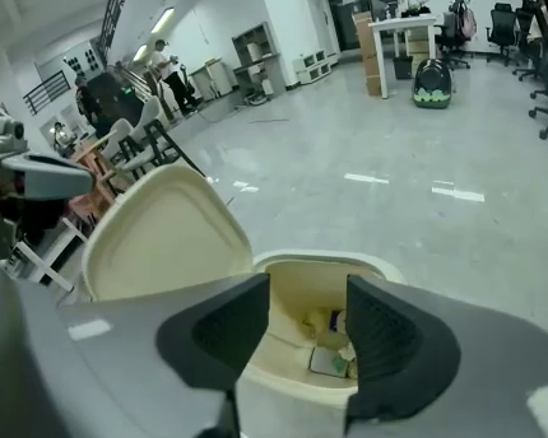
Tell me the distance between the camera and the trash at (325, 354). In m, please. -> roughly 0.515 metres
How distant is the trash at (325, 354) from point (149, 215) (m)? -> roughly 0.582 metres
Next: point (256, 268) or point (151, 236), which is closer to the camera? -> point (151, 236)
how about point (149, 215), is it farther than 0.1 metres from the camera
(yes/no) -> yes
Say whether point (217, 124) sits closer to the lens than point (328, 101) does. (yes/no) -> no
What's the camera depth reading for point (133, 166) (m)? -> roughly 1.252 metres
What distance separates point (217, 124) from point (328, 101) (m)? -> roughly 1.921 metres
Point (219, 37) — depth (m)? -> roughly 2.900 metres
